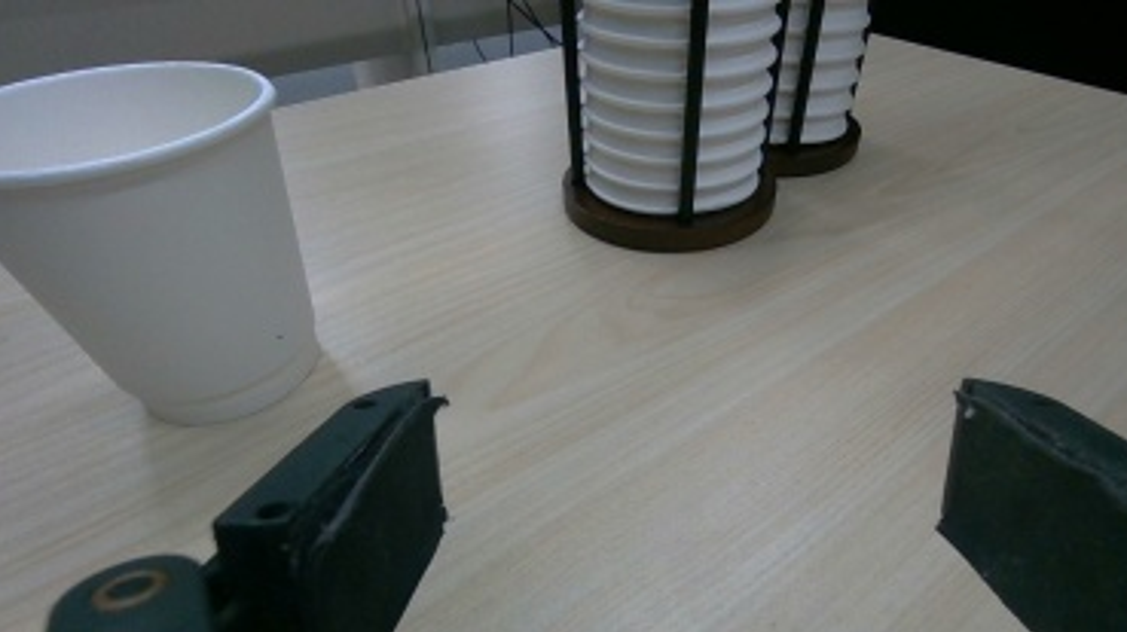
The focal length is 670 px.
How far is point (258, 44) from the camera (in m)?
1.47
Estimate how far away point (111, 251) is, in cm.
16.8
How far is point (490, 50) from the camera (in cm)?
183.6
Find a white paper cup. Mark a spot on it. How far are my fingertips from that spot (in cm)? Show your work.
Where the fingertips would meet: at (697, 411), depth ≈ 11.4 cm
White paper cup: at (145, 227), depth ≈ 16.7 cm
Forward = object depth - fingertip depth = 16.7 - 11.4 = 5.3 cm
Right of the fingertips ≈ -13.6 cm
Down from the fingertips ≈ -4.3 cm
Straight-line distance = sqrt(forward^2 + right^2 + down^2) = sqrt(5.3^2 + (-13.6)^2 + (-4.3)^2) = 15.2 cm
